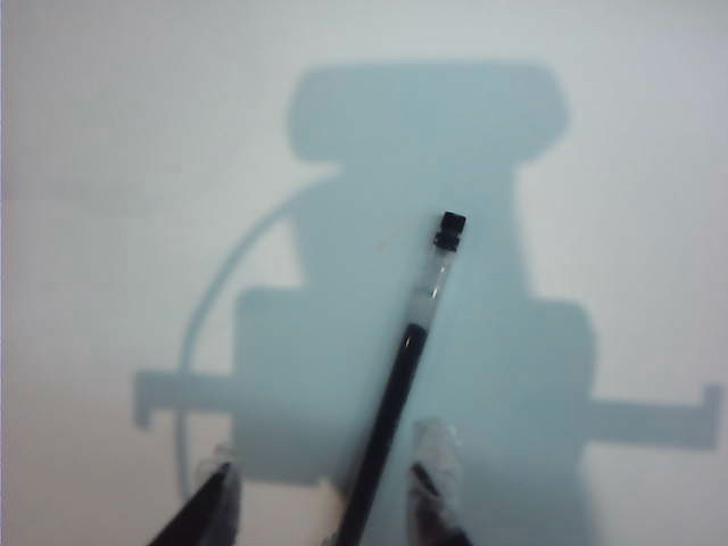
Give me the depth of the surface at (578, 305). (Unit: metres) A rough figure will do. Reply in plain English. -> It's 0.16 meters away.
Tell me how far it is between the surface at (568, 323) and the surface at (230, 138). (Unit: metres) A rough figure will do. Reply in plain English. -> 0.13 meters
Estimate how far the surface at (565, 497) lies from the surface at (234, 105) in the physical scene. (Unit: metres) A rough figure will do. Reply in plain English. -> Looks like 0.17 meters.
Distance of the surface at (654, 502) from camera < 0.24 meters? Write 1 for yes and 0 for no. -> 1
Report the depth value at the surface at (234, 105). (Unit: metres) A rough figure will do. Reply in plain English. -> It's roughly 0.18 meters from the lens.
need distance the surface at (286, 101) to the surface at (654, 502)
(Unit: metres) A rough figure will do. Reply in plain English. -> Around 0.17 meters, point to point.
What's the distance to the surface at (230, 138) from the camera position in metres? A rough figure will do. Reply in plain English. -> It's roughly 0.18 meters from the lens.
What distance is the surface at (568, 323) from the camera at in metres? A rough figure will do. Reply in plain English. -> Somewhere near 0.16 meters.
